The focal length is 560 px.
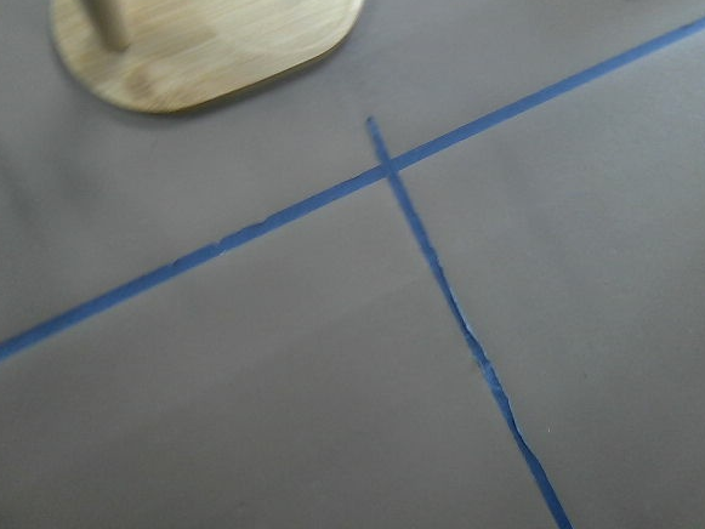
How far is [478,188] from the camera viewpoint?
1.383 ft

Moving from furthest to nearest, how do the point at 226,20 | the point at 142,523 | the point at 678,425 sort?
the point at 678,425
the point at 226,20
the point at 142,523

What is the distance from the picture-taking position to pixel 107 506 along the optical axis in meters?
0.35

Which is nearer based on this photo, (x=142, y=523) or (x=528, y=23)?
(x=142, y=523)

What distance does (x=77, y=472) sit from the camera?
0.35 meters

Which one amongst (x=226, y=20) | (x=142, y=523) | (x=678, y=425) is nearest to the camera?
(x=142, y=523)

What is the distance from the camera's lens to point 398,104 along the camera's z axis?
1.368 feet

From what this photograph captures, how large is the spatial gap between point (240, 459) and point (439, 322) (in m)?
0.16

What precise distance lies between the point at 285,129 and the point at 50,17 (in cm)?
17.4

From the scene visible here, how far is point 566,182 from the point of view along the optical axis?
436 mm

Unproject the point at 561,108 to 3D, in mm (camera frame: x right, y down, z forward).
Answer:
(164, -122, 442)

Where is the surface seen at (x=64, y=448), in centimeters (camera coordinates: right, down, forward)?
(-17.9, 11.5, 35.2)

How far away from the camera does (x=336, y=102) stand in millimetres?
409

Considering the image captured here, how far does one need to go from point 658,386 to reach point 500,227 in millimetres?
171

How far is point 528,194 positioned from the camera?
16.87 inches

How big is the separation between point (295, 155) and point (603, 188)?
241 mm

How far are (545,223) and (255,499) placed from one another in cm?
28.5

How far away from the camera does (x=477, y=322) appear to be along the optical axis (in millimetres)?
409

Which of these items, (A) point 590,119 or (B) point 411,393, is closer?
(B) point 411,393

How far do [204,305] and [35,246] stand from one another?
11.2 centimetres

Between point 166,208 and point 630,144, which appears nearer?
point 166,208

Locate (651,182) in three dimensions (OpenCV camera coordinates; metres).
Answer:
(0.238, -0.065, 0.450)

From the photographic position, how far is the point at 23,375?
0.35 metres
